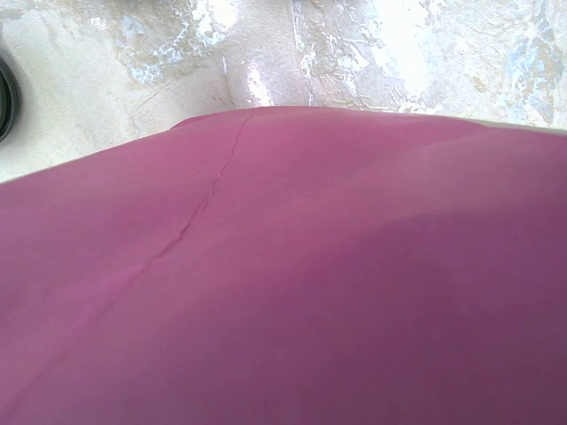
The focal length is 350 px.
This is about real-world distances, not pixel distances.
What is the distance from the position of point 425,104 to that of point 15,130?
323mm

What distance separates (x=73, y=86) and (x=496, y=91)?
0.315 m

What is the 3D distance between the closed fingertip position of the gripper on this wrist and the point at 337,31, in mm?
182

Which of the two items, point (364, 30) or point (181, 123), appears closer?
point (364, 30)

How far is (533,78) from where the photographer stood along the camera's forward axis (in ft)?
0.788

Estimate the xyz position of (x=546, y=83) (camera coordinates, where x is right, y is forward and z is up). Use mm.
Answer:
(181, 241, 93)

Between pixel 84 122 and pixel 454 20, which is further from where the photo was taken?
pixel 84 122

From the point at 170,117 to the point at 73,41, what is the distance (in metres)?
0.087

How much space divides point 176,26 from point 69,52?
0.085 metres

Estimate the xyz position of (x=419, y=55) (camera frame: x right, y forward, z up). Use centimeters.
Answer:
(9.2, 24.0, 11.2)

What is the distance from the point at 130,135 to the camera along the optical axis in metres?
0.271

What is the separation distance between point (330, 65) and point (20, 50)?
0.761 feet

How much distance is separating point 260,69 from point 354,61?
0.068m

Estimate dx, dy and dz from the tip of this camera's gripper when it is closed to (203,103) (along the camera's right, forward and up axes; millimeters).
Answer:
(-57, 112, 109)

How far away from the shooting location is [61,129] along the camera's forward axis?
0.274 meters

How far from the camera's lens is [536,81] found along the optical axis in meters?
0.241

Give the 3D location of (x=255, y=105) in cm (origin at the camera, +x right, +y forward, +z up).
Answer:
(-2.5, 25.8, 8.2)

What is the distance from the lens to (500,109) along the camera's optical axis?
248 mm

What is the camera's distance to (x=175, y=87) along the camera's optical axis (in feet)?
0.846

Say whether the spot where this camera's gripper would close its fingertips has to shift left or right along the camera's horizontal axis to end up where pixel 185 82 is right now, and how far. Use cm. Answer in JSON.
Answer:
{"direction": "left", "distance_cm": 6.9}

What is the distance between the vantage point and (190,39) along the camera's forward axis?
24.7 cm

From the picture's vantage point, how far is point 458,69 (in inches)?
9.50

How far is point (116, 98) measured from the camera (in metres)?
0.263
